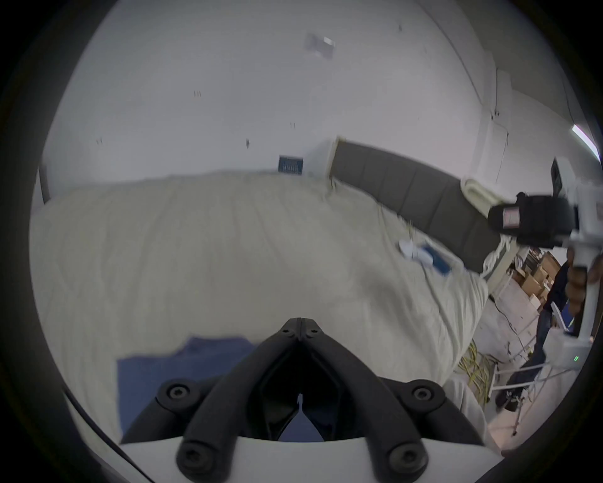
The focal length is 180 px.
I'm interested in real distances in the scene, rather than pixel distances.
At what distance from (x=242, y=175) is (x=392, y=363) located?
3.188 feet

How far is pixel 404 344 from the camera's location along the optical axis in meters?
0.25

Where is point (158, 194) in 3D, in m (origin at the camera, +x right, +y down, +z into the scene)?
(-0.554, -0.185, 0.527)

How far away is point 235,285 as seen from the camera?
11.67 inches

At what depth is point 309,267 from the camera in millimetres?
383

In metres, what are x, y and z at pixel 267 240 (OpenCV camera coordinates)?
(-0.086, -0.004, 0.429)

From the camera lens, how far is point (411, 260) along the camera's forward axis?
0.49 meters

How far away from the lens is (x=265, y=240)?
428mm

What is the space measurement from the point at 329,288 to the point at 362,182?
77.4 cm

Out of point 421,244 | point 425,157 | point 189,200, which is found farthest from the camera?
point 425,157

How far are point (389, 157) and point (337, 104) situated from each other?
64.6 centimetres

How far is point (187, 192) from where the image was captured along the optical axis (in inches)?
22.79

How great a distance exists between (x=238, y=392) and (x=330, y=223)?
0.56 metres

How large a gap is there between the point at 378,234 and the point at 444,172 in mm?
405

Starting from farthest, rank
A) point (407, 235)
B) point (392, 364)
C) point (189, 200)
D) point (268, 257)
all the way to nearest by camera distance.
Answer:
point (407, 235) → point (189, 200) → point (268, 257) → point (392, 364)

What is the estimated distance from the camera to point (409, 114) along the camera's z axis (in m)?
1.27

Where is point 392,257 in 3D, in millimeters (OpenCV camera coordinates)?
(267, 46, 483)

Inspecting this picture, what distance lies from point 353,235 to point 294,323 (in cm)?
47.9

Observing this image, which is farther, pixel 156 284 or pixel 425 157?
pixel 425 157

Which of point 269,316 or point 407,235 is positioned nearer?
point 269,316

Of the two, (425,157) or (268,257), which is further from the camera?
(425,157)

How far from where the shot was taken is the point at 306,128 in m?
1.04

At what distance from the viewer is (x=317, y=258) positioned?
414 mm
